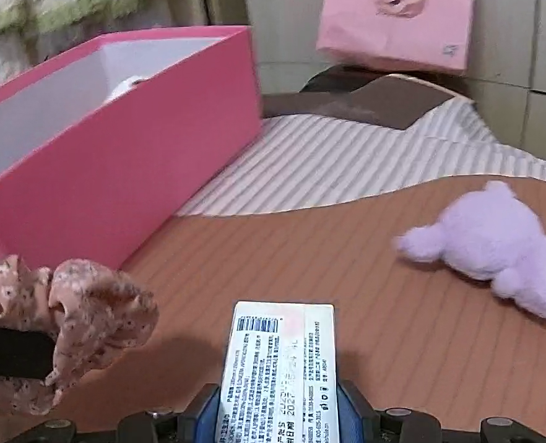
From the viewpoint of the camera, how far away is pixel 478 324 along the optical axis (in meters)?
0.238

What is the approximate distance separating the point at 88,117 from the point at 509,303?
27.1 cm

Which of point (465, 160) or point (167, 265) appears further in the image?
point (465, 160)

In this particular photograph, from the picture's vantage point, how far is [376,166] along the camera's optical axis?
15.17 inches

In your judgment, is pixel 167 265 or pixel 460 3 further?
pixel 460 3

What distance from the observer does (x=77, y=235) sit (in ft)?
0.864

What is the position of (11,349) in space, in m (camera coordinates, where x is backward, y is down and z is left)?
(-0.145, 0.043, 0.096)

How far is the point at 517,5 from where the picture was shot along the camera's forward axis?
0.835m

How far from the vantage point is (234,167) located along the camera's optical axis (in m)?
0.405

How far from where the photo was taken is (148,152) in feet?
1.015

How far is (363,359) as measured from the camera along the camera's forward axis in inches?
8.99

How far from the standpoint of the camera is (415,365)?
0.221 m

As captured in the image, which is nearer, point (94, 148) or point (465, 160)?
point (94, 148)

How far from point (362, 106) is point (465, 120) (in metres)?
0.130

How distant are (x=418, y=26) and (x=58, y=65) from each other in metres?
0.693

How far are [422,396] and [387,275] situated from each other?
0.290ft

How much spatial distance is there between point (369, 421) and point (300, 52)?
1.135m

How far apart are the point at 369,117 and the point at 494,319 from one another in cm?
34.9

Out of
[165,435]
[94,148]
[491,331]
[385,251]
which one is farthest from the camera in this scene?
[385,251]

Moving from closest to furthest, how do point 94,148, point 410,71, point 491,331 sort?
point 491,331, point 94,148, point 410,71

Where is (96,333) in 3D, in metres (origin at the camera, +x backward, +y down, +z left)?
(-0.162, 0.041, 0.067)

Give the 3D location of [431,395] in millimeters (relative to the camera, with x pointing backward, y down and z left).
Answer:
(-205, 83, -78)

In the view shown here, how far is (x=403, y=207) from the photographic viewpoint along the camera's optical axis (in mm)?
334
